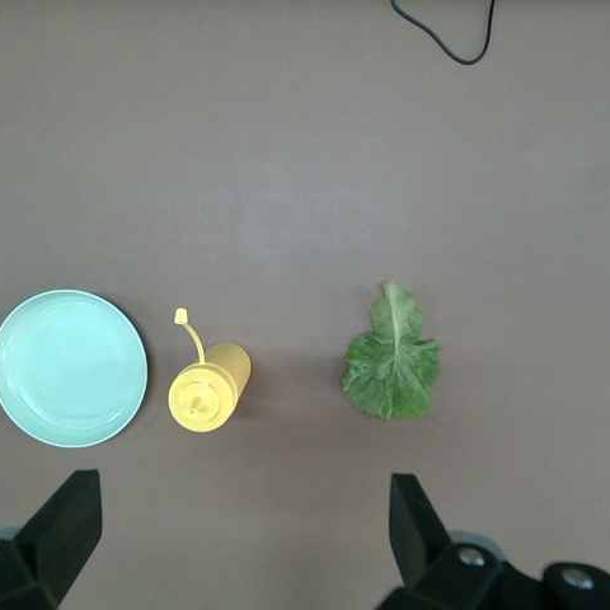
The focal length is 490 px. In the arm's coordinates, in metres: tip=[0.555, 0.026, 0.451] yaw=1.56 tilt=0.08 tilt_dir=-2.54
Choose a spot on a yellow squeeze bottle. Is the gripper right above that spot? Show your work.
Yellow squeeze bottle: at (205, 393)
Where the gripper would land: (288, 337)
Gap right in the image ≈ -0.072 m
Gap up in the image ≈ -0.032 m
Image right, in the arm's axes = (cos(yaw), sin(yaw)) = (cos(1.56), sin(1.56)) = (0.011, 1.000)
Image up, in the arm's axes = (-sin(yaw), cos(yaw)) = (-1.000, 0.011)
Move = gap right × image right + gap up × image up = -0.072 × (0.011, 1.000) + (-0.032) × (-1.000, 0.011) = (0.031, -0.072) m
Goal = tip + move = (0.555, 0.026) + (0.031, -0.072) = (0.586, -0.046) m
Distance to move = √(0.031² + (-0.072)²) = 0.078 m
Lined up (within 0.02 m)? 0.078 ≥ 0.02, so no
